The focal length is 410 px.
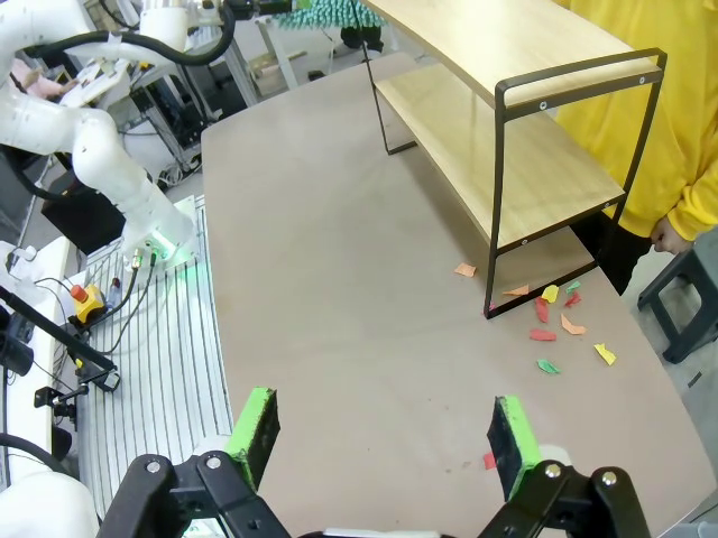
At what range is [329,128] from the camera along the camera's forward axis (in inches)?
35.35

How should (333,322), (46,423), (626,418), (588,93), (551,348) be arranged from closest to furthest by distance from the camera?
(588,93) < (626,418) < (551,348) < (333,322) < (46,423)

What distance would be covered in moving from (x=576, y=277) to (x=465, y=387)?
0.216 meters

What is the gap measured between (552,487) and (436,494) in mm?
409

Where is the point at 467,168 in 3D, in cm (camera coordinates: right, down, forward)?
(13.9, -13.5, 46.8)

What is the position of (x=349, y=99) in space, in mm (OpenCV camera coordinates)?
(-4, -444, 937)

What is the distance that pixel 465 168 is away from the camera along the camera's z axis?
47.0 centimetres

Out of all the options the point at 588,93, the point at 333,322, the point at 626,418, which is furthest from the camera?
the point at 333,322

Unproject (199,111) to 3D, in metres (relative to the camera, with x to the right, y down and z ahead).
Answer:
(-0.914, -1.018, 2.210)

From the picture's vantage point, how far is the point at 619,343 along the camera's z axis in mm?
438

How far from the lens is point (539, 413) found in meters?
0.441

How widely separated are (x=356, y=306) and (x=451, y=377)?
0.615 ft

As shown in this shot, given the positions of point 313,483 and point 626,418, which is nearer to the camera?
point 626,418

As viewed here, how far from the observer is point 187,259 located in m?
0.944

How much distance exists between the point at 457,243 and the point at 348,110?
19.12 inches

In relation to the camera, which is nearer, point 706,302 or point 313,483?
point 313,483

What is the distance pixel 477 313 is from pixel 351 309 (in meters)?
0.190

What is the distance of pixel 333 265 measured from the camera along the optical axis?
2.243ft

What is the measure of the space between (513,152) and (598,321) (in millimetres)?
242

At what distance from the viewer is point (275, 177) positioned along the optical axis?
2.871 feet

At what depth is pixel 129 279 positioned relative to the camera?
3.379 feet

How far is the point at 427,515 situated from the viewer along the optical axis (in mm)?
429

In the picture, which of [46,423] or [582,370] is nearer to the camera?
[582,370]
